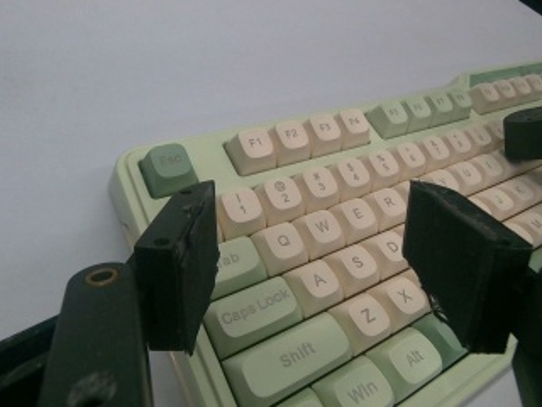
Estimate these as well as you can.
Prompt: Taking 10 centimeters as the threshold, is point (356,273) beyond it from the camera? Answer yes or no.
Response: yes

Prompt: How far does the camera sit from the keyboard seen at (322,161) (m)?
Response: 0.174 meters.

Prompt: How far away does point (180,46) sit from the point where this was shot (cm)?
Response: Roughly 26.0 centimeters.

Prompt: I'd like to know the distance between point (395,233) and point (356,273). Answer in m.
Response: I'd say 0.032 meters.

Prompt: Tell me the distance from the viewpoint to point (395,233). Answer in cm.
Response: It's roughly 15.7 centimeters from the lens.

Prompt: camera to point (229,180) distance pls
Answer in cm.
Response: 15.6 centimeters or so.

